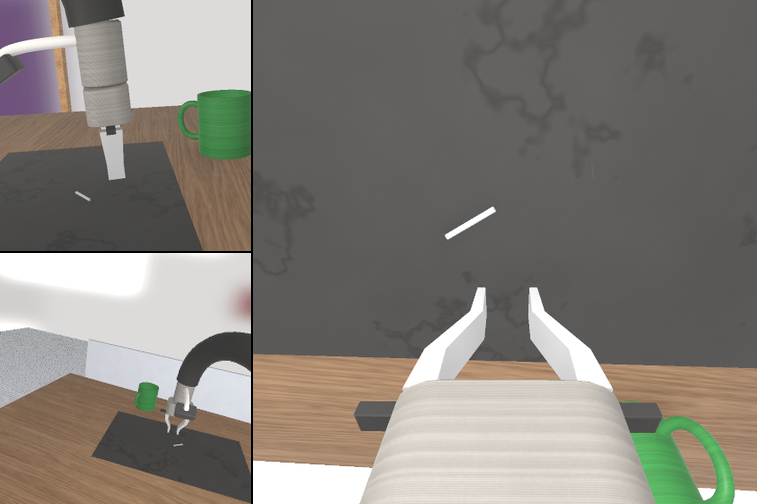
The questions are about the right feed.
> How much distance separates the camera from the mug at pixel (673, 467)? Report lengths in m.
About 0.217m.
> If I'm looking through this camera, how far away is the spot at (314, 81)? Report lengths in m.
About 0.129m.
> So how far is the mug at pixel (673, 467) from the spot at (314, 81)? Report lengths in m.
About 0.336m.
